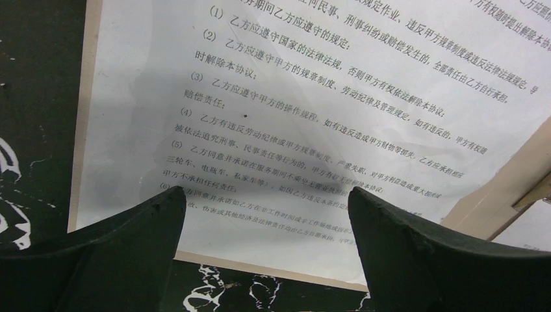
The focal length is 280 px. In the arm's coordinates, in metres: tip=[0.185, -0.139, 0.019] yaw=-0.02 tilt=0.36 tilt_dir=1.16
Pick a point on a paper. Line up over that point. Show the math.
Paper: pixel (276, 102)
Going straight down, the gripper lands at: (264, 185)
Error right in the picture ≈ 0.005 m
Error up in the picture ≈ 0.048 m
Picture right, in the arm's axes = (cos(yaw), sin(yaw)) = (cos(-0.02), sin(-0.02)) = (1.000, -0.020)
Picture up, in the arm's axes = (-sin(yaw), cos(yaw)) = (0.020, 1.000)
Move = error right × picture right + error up × picture up = 0.005 × (1.000, -0.020) + 0.048 × (0.020, 1.000) = (0.006, 0.048) m
New position = tip + move = (0.185, -0.139) + (0.006, 0.048) = (0.191, -0.091) m
Distance to move = √(0.006² + 0.048²) = 0.048 m
Lined up to begin with (within 0.02 m)? 0.048 ≥ 0.02, so no
